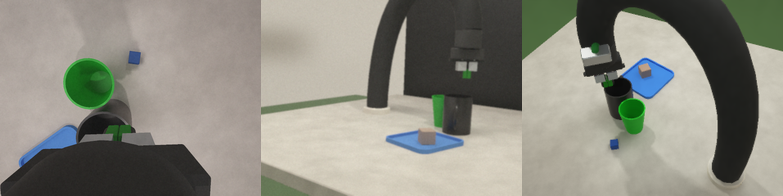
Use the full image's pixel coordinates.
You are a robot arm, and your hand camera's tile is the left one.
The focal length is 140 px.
shift to point the jaws at the cup seen at x=88, y=83	left 7 centimeters, up 4 centimeters
left/right shift for the cube	right 2 centimeters
Image-frame vertical shift to point the jaws at the cube	up
the cube depth along approach from the fingertips	13 centimeters
